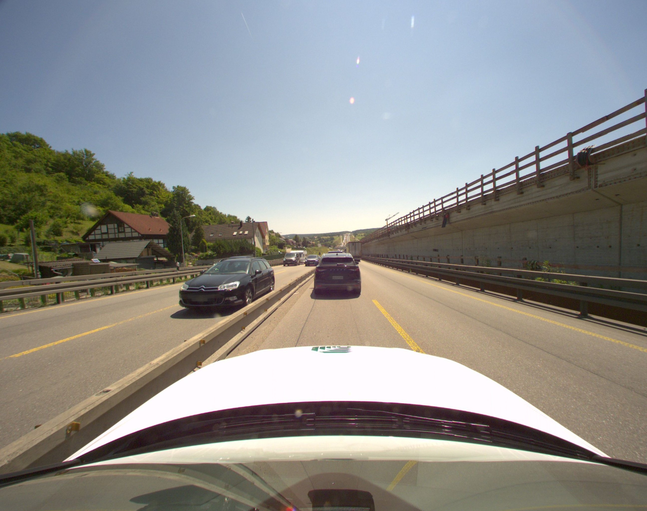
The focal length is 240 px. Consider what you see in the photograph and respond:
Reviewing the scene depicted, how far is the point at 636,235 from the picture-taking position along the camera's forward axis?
796 centimetres

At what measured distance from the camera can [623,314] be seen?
5.59m

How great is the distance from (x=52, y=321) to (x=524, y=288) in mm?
12779

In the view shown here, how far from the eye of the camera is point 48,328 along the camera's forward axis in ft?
17.6

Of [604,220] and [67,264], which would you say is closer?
[604,220]

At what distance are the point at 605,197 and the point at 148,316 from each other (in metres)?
14.9

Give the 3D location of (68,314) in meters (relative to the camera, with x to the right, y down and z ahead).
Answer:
(-7.30, 1.68, 6.80)

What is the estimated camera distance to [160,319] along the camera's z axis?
19.8ft

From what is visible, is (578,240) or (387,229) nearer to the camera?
(578,240)

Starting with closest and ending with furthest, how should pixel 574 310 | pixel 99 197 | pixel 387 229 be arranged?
pixel 574 310 < pixel 387 229 < pixel 99 197

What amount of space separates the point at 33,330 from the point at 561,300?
13.4 meters

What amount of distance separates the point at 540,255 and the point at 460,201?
6.09 meters

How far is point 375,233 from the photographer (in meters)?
53.0

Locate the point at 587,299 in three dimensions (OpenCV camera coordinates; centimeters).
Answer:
(577, 100, 539)

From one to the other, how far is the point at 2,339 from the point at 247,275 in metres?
4.98

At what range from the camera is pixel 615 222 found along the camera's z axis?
854 centimetres

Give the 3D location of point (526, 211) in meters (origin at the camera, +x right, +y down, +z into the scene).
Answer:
(9.52, -2.01, 11.59)

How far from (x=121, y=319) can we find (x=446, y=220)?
19048 mm

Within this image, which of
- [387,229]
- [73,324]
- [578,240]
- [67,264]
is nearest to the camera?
[73,324]

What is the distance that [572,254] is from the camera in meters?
10.1

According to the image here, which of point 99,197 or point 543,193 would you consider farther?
point 99,197

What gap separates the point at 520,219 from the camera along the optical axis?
1262cm

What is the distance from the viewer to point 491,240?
49.8 feet
